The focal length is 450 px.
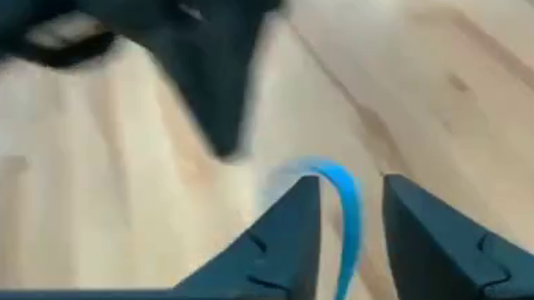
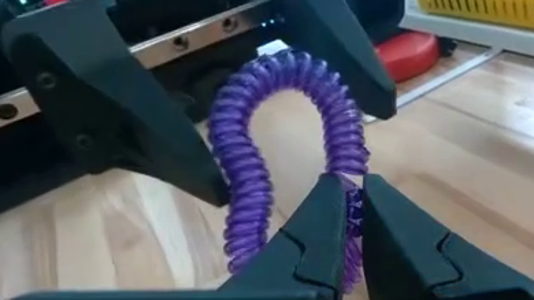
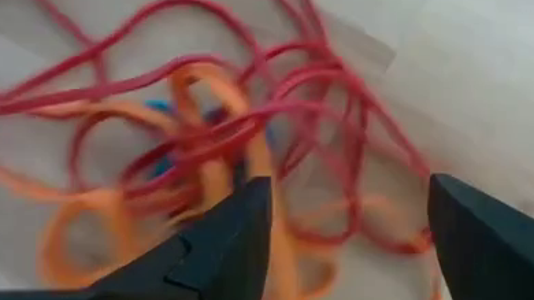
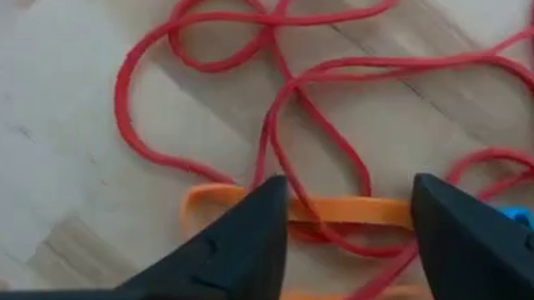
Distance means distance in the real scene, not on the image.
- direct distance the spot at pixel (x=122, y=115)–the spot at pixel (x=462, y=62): 8.8 centimetres
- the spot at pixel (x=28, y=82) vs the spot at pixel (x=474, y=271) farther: the spot at pixel (x=28, y=82)
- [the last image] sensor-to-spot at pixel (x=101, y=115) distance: 12.3 centimetres
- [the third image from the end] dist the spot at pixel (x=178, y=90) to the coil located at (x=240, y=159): 8.3 centimetres
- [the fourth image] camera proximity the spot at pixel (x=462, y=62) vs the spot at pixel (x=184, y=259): the spot at pixel (x=184, y=259)
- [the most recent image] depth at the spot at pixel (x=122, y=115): 12.1 centimetres
